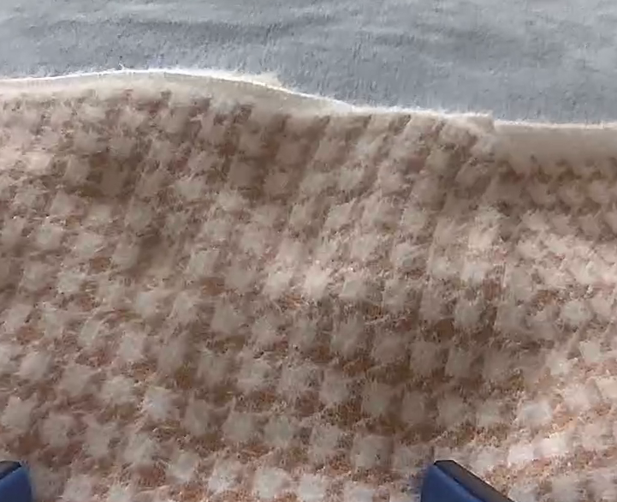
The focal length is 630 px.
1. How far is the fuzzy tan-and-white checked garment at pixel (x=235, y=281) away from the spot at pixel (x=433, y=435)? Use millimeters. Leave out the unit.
67
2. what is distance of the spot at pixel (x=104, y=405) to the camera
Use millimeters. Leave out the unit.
148
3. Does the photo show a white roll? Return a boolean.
False
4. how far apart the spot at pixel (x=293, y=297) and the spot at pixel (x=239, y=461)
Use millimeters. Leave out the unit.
47
